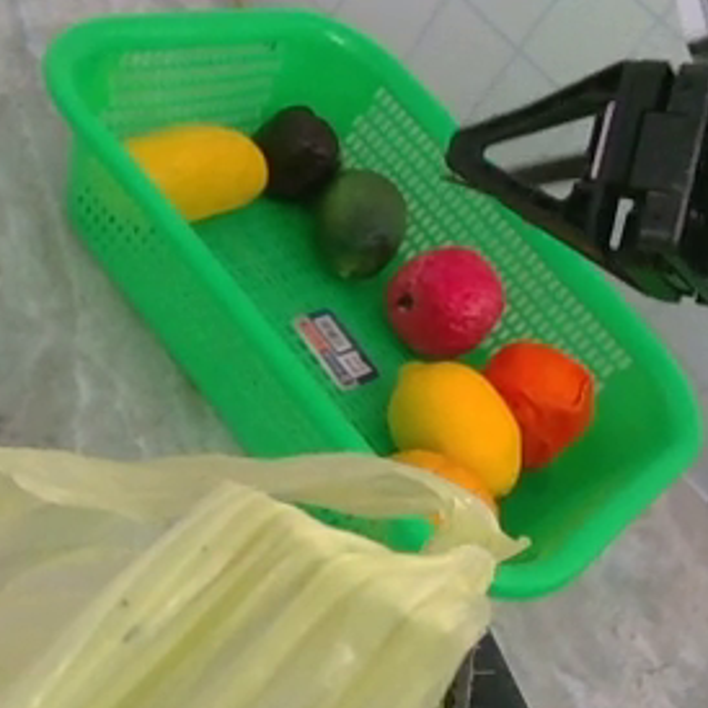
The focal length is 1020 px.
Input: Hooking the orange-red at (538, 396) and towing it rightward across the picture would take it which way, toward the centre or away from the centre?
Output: Away from the centre.
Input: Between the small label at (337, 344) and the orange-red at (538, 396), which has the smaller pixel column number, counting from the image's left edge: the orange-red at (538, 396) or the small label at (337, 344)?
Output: The small label.
